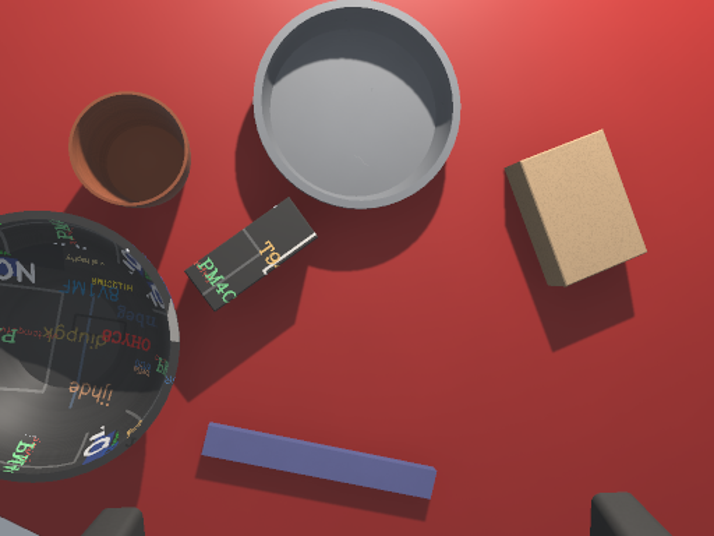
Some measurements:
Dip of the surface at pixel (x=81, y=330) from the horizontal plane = 0 degrees
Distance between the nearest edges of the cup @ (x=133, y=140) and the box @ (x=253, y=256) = 3.9 centimeters
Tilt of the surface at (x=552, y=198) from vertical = 90 degrees
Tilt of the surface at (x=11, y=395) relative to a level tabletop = 38 degrees
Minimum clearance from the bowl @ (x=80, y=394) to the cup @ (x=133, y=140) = 1.3 centimeters
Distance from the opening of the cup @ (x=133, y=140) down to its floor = 5.1 centimeters
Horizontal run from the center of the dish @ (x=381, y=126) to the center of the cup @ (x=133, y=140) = 13.7 centimeters
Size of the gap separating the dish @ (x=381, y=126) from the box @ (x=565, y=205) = 4.4 centimeters
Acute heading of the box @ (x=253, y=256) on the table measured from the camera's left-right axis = 36 degrees
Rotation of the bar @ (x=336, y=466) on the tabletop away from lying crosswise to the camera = 14 degrees
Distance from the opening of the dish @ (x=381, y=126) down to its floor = 2.2 centimeters
